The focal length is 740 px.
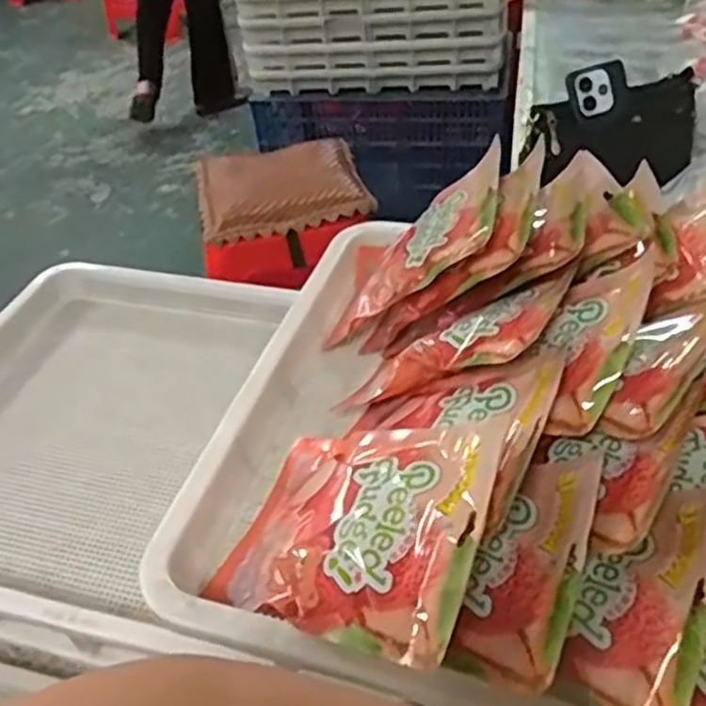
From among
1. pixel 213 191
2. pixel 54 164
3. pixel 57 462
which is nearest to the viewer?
pixel 57 462

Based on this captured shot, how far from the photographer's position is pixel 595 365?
49.6cm

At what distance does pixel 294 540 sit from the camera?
0.50 metres

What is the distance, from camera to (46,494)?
31.38 inches

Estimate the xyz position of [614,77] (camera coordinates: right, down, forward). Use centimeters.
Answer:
(32.0, -33.7, 90.1)

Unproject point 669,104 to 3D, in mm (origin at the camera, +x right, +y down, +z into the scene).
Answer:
(384, -302, 893)

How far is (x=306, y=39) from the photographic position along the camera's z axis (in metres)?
1.80

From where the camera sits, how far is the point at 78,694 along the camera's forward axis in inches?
10.79

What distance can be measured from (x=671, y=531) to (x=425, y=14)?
5.265ft

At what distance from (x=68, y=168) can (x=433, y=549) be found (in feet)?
8.70

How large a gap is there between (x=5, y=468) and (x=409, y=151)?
59.49 inches

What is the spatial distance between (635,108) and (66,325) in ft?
2.60

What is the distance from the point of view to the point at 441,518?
43.9cm

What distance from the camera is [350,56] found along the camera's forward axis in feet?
6.09

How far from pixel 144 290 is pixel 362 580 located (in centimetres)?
69.7

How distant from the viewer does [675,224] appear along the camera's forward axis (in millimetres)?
599

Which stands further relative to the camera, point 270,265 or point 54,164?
point 54,164

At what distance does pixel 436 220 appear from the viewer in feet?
2.23

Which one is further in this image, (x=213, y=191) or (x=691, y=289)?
(x=213, y=191)

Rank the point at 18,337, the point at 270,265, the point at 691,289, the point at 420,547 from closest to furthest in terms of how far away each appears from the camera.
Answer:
the point at 420,547 → the point at 691,289 → the point at 18,337 → the point at 270,265

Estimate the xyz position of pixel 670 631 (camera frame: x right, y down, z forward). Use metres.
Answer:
(0.168, 0.147, 0.389)

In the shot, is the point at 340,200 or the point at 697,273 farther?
the point at 340,200

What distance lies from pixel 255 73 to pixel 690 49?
3.459 feet
